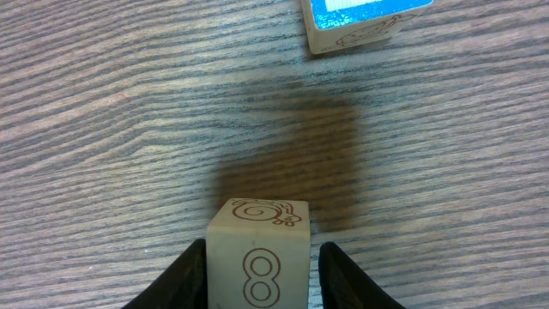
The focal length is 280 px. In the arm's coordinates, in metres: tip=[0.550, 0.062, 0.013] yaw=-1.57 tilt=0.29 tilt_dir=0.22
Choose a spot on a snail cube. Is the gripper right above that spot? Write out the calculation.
Snail cube: at (258, 233)
Where the gripper would land: (271, 255)
Gap right in the image ≈ -0.002 m
Gap up in the image ≈ 0.017 m
Image right, in the arm's axes = (cos(yaw), sin(yaw)) = (cos(-1.57), sin(-1.57)) = (0.001, -1.000)
Image up, in the arm's axes = (-sin(yaw), cos(yaw)) = (1.000, 0.001)
Move = gap right × image right + gap up × image up = -0.002 × (0.001, -1.000) + 0.017 × (1.000, 0.001) = (0.017, 0.002) m
Target = tip + move = (0.550, 0.062) + (0.017, 0.002) = (0.567, 0.064) m
Length of the move = √(0.017² + 0.002²) = 0.017 m
Lined up (within 0.02 m)? 0.017 < 0.02, so yes
